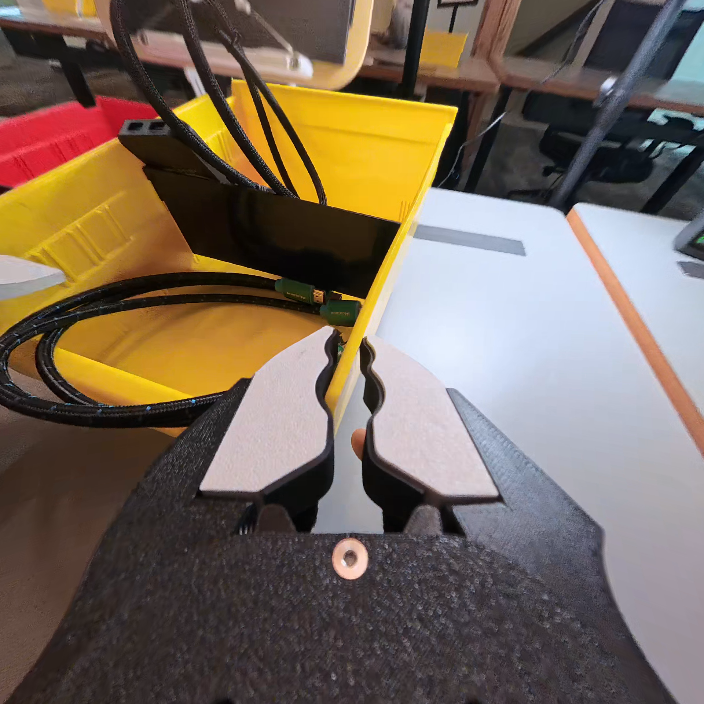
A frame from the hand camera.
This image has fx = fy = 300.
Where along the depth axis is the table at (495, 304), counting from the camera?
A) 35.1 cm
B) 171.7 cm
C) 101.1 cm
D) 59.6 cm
A
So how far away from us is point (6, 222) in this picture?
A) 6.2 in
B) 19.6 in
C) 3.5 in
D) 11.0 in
A
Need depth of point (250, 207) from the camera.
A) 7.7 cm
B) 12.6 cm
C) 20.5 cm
C
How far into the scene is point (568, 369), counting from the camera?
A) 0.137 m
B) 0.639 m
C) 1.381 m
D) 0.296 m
D
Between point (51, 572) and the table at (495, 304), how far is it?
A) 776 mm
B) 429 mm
B
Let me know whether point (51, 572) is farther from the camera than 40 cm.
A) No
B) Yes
A
